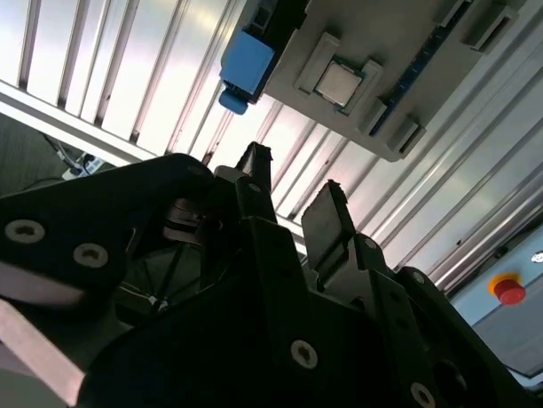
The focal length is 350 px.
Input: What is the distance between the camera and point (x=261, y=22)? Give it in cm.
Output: Roughly 17.9 centimetres
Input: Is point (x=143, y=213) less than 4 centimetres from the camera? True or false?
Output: False
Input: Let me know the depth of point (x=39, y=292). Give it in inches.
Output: Roughly 2.4 inches
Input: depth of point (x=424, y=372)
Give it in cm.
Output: Roughly 7.3 centimetres
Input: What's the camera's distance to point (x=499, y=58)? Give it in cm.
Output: Roughly 32.5 centimetres
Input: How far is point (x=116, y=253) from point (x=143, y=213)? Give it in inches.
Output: Roughly 0.7 inches
